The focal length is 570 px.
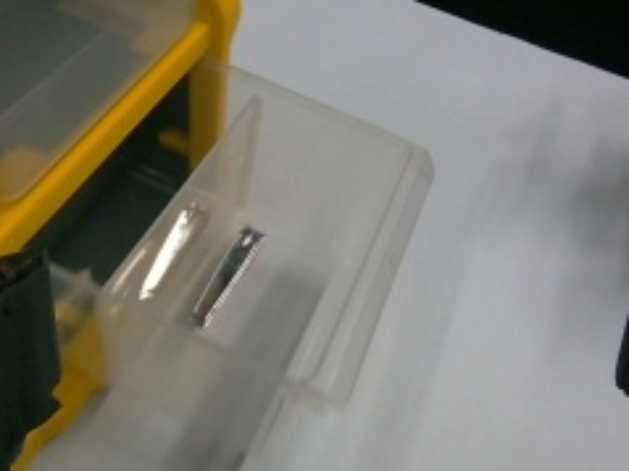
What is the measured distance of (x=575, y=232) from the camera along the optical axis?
1.190 feet

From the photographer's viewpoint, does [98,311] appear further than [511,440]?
No

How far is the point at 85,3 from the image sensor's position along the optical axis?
0.16 m

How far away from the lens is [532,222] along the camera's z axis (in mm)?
362

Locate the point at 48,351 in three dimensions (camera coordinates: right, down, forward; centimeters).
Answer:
(-3.9, 1.7, 8.2)

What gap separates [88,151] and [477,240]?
23.8cm

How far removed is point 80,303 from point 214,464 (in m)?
0.10

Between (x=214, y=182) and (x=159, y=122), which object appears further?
(x=159, y=122)

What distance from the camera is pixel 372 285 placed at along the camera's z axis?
19.0 cm

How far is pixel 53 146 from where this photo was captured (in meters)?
0.17

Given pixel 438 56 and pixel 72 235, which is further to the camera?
pixel 438 56

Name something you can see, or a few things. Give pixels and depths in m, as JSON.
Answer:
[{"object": "pulled-out drawer", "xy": [280, 253], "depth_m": 0.314}]

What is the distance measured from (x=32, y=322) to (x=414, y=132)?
34.6 centimetres

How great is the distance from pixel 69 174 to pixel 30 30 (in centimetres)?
4.7

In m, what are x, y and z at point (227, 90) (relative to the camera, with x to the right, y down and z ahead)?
(-0.037, -0.062, 0.244)

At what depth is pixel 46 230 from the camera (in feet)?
0.67

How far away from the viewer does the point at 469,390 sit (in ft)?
0.93

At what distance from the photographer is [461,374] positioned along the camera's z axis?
288 mm
